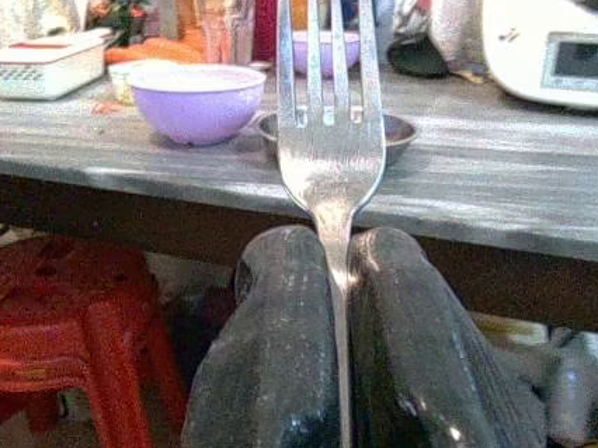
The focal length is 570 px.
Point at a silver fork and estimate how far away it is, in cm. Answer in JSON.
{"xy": [329, 152], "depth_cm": 12.2}
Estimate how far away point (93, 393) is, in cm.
78.6
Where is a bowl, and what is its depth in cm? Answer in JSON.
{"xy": [191, 103], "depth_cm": 53.6}
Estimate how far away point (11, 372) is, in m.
0.747
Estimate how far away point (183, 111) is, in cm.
54.5
